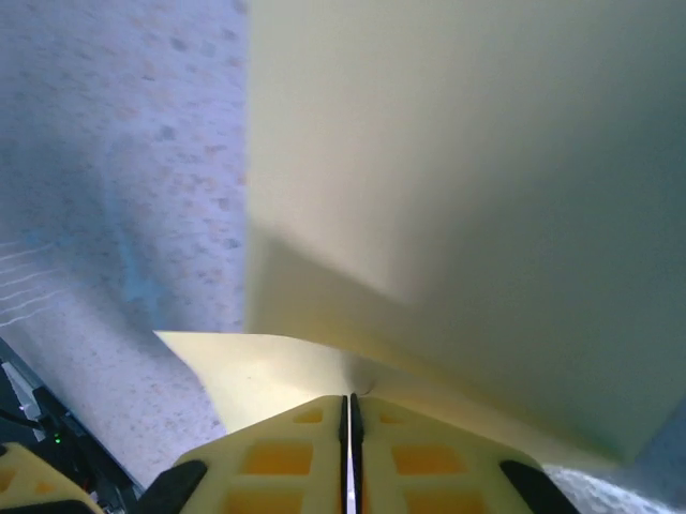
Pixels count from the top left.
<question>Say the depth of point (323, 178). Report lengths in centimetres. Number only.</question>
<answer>9.2</answer>
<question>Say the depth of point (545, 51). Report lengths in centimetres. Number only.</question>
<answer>5.8</answer>
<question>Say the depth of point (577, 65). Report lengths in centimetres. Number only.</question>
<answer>5.6</answer>
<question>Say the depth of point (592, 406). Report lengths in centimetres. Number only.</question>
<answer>7.1</answer>
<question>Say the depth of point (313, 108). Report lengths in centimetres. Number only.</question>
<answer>8.7</answer>
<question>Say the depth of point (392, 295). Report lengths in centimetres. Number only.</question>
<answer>9.0</answer>
